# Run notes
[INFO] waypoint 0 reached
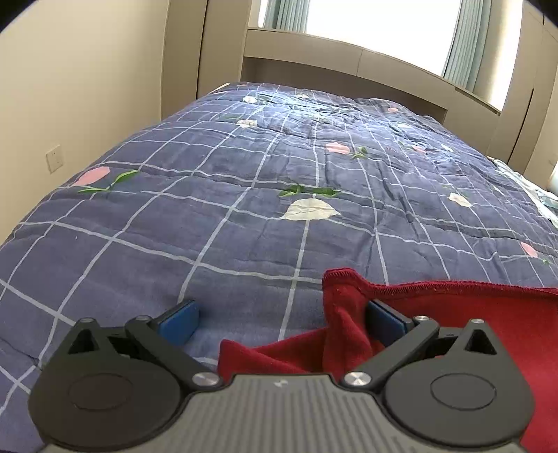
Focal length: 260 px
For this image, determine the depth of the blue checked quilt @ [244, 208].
8.7 in
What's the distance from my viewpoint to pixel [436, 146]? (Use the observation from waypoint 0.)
24.3 in
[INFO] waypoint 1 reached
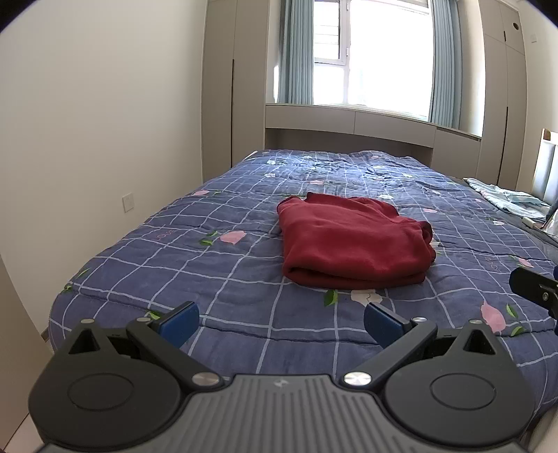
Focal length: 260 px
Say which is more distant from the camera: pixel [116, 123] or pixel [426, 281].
pixel [116, 123]
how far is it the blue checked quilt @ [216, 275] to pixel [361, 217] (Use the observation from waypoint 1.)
9.6 in
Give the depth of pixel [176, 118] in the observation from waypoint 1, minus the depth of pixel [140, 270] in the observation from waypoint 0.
56.5 in
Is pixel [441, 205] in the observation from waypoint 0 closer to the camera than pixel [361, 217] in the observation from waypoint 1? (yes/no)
yes
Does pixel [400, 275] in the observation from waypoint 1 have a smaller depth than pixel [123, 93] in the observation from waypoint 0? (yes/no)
yes
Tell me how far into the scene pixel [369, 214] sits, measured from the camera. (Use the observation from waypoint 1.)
16.7 in
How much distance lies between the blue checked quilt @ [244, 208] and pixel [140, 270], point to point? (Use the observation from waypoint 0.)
4.1 in
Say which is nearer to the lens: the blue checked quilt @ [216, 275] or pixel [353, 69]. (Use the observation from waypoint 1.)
the blue checked quilt @ [216, 275]
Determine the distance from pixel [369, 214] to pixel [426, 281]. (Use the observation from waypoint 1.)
6.0 in
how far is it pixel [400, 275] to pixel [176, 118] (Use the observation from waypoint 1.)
71.4 in
